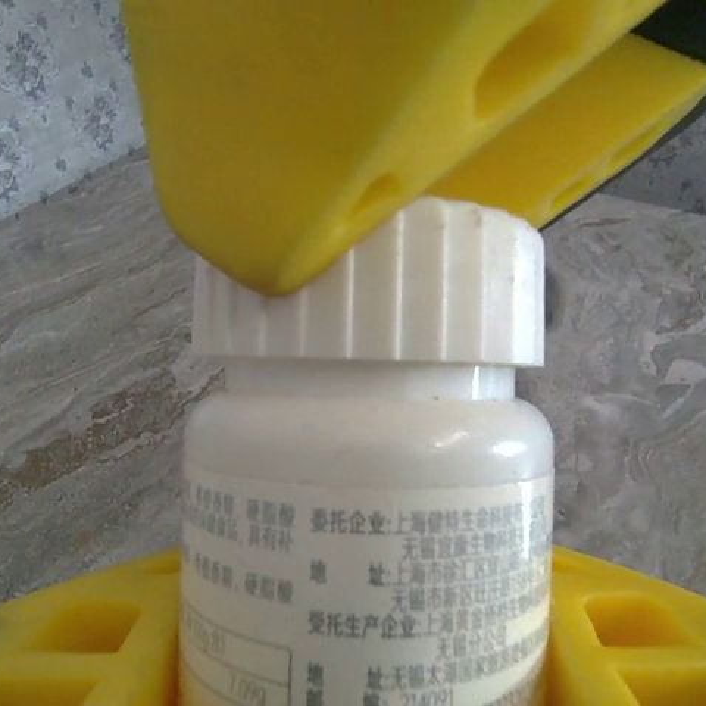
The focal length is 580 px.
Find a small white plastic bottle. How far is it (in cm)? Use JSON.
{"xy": [366, 547], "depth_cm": 5.0}
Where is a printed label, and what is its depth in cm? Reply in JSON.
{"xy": [328, 596], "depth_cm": 5.0}
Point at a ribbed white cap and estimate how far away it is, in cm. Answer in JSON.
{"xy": [441, 286], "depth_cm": 5.3}
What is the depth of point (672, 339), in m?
0.372
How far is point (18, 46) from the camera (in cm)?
45.0
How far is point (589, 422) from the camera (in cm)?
31.6
